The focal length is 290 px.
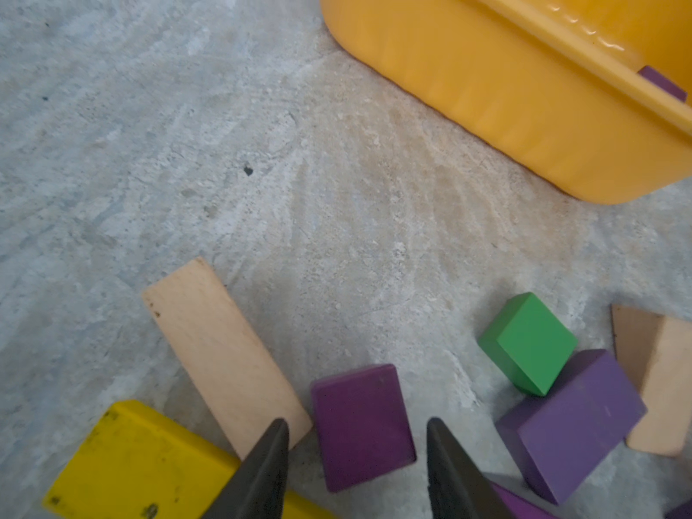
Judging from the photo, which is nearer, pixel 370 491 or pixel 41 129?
pixel 370 491

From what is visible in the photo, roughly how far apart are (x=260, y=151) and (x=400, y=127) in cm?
7.9

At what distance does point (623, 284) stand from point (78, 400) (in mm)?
256

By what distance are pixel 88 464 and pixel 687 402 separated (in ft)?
0.77

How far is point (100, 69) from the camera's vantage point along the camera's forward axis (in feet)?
0.50

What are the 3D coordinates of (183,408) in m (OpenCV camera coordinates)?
(-0.061, 0.053, 0.112)

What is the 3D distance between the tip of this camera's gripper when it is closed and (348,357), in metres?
0.03

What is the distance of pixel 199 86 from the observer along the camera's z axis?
0.515ft

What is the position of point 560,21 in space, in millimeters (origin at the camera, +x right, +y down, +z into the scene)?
(157, -163, 207)

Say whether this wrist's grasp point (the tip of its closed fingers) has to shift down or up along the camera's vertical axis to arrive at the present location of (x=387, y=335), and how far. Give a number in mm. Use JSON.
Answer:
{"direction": "up", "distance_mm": 20}

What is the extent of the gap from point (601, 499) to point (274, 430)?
5.68 inches

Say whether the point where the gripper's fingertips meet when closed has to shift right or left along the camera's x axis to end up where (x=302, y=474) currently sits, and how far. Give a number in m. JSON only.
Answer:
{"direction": "left", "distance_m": 0.021}

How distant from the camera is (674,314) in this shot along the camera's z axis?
0.15 meters

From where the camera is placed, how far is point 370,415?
9.3 cm

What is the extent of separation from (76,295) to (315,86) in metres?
0.14

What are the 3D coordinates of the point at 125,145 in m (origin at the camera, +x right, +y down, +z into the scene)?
(-0.103, -0.050, 0.142)

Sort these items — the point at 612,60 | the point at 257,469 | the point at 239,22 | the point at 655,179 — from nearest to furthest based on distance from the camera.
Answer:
the point at 257,469 < the point at 612,60 < the point at 655,179 < the point at 239,22

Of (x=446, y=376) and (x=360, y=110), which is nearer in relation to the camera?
(x=446, y=376)

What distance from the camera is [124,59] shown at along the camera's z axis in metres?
0.16

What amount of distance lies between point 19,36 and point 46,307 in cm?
13.3

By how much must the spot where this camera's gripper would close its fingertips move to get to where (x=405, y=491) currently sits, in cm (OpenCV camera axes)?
(1.9, 3.4, 1.7)

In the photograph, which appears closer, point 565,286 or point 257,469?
point 257,469

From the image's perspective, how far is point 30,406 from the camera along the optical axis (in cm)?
10.7

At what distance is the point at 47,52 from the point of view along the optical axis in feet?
0.50

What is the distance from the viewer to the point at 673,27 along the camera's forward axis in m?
0.18

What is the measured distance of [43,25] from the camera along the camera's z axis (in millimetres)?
157

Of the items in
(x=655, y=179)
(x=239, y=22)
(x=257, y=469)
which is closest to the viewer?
(x=257, y=469)
